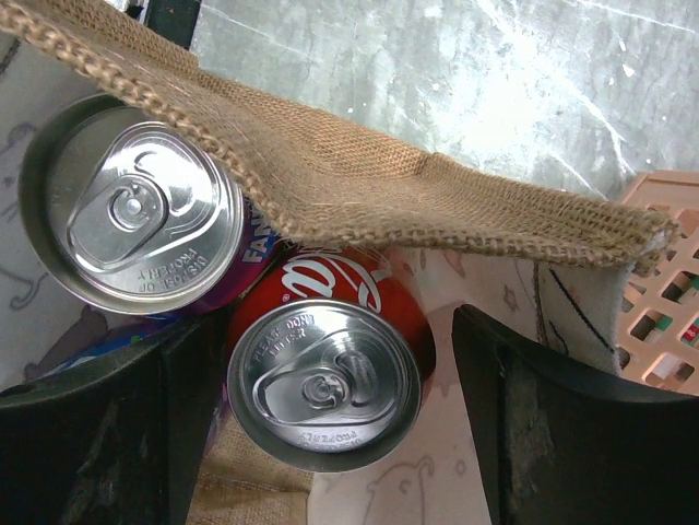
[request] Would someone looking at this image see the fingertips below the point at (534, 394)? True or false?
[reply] false
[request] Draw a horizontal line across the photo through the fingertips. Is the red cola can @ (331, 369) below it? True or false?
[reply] true
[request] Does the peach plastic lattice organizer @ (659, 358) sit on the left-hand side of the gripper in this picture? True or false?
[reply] false
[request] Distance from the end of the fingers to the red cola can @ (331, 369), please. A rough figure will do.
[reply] roughly 0.04 m
